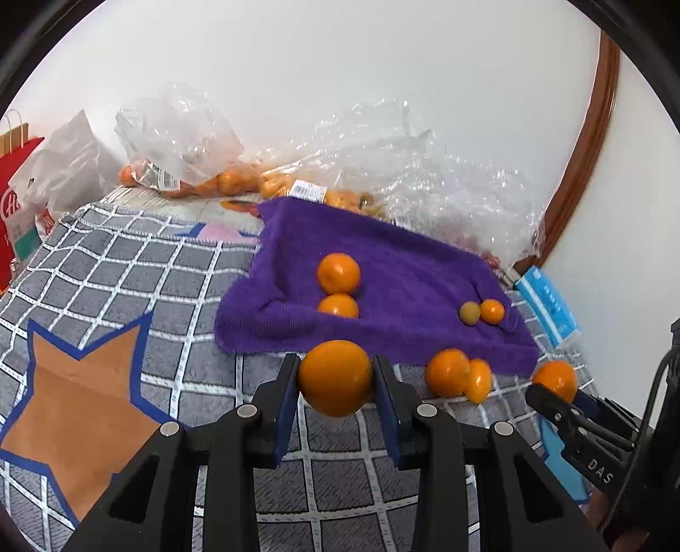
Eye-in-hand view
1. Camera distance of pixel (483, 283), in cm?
35.8 cm.
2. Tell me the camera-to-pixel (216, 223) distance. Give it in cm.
27.8 cm.
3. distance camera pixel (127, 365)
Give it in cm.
12.7 cm.
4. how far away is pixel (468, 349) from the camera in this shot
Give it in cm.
21.3 cm.
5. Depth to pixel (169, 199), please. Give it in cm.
29.1 cm.
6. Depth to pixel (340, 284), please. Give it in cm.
22.9 cm.
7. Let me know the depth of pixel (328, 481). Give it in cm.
12.3 cm.
